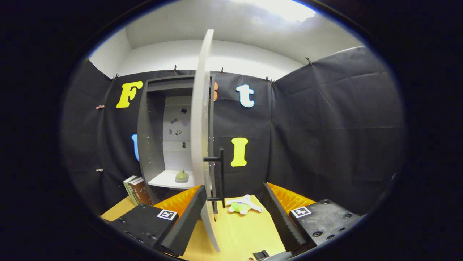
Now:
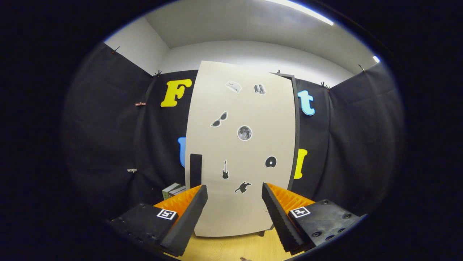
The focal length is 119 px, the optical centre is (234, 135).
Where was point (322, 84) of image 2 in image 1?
[266, 78]
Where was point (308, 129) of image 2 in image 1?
[246, 119]
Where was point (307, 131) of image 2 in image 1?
[246, 121]
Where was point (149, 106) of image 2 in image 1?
[107, 108]
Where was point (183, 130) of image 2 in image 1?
[135, 128]
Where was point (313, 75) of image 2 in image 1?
[260, 69]
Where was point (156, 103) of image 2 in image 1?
[113, 105]
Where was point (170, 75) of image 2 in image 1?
[126, 78]
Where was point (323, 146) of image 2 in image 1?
[264, 135]
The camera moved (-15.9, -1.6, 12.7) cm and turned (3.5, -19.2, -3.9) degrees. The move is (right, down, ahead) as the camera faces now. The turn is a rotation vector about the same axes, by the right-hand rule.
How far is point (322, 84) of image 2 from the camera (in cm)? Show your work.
Same point in image 1: (266, 78)
Lens distortion: too large to triangulate
Depth by eye ≈ 91.5 cm
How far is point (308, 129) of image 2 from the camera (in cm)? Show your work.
Same point in image 1: (246, 119)
Lens distortion: too large to triangulate
Depth by eye ≈ 91.0 cm
